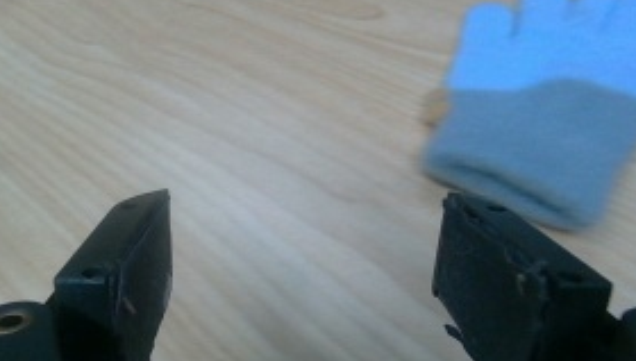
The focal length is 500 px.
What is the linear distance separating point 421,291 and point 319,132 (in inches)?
2.95

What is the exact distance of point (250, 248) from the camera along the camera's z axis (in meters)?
0.17

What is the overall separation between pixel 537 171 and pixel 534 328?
0.10 metres

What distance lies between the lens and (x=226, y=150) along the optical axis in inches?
7.78

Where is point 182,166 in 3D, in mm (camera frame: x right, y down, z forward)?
(-54, -5, 194)

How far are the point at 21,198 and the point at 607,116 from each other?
0.22 m

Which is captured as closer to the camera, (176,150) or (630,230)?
(630,230)

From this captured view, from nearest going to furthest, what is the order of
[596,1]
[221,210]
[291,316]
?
1. [291,316]
2. [221,210]
3. [596,1]

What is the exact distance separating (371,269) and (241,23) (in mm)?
141

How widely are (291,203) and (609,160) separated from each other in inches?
4.15

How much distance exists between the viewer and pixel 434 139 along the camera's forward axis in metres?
0.18

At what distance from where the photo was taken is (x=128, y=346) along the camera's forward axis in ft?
0.23

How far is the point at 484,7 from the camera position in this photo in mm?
234

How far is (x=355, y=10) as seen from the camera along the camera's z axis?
0.802 feet

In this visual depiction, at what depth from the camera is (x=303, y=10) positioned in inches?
9.69

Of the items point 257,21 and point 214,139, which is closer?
point 214,139

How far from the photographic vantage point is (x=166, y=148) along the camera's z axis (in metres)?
0.20

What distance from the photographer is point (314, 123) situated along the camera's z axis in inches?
8.05

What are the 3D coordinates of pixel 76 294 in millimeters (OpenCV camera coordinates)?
(-33, 16, 64)

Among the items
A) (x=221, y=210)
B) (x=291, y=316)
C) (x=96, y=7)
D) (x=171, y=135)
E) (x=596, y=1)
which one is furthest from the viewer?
(x=96, y=7)

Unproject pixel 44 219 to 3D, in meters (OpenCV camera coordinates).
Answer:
(-0.107, 0.015, 0.181)

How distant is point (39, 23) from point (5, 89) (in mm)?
49
